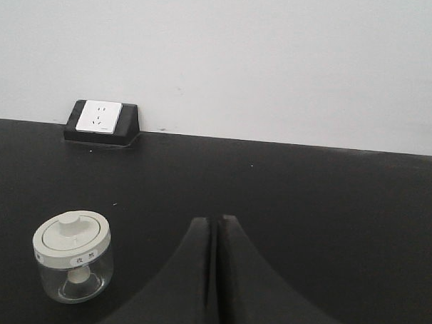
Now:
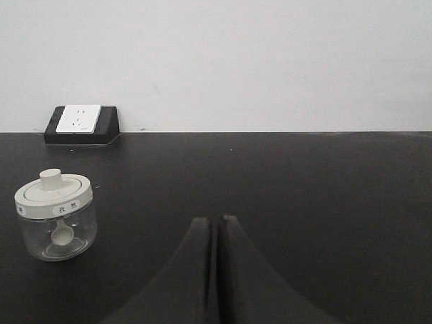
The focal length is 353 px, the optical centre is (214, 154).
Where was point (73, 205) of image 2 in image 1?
[90, 255]
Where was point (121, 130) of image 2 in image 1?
[141, 130]
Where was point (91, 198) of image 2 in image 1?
[109, 243]
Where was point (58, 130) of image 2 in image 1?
[77, 127]
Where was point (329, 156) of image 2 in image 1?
[354, 183]
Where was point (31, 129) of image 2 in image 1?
[51, 120]
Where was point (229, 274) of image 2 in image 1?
on the gripper
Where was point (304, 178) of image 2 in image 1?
[326, 212]
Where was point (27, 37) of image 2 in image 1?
[50, 27]
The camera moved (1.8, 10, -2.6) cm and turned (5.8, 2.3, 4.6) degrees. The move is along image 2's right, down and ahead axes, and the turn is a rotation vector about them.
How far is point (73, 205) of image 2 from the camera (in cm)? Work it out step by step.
In image 1: (90, 255)
Lens distortion: small
With the camera's turn undone = (90, 255) rotated by (-5.8, -2.3, -4.6) degrees = (79, 308)
Disparity in y = 308 - 205 = 103 px
Pixels from centre = 308 - 154 = 154 px
Depth = (focal length * move down - pixels from centre * move ahead) / disparity = (353 * 10 - 154 * (-2.6)) / 103 = (3530 - (-400.4)) / 103 = 3930.4 / 103 = 38.2 cm
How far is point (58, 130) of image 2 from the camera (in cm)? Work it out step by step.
In image 1: (77, 127)
Lens distortion: small
With the camera's turn undone = (77, 127) rotated by (-5.8, -2.3, -4.6) degrees = (60, 174)
Disparity in y = 174 - 130 = 44 px
Pixels from centre = 174 - 154 = 20 px
Depth = (focal length * move down - pixels from centre * move ahead) / disparity = (353 * 10 - 20 * (-2.6)) / 44 = (3530 - (-52)) / 44 = 3582 / 44 = 81.4 cm
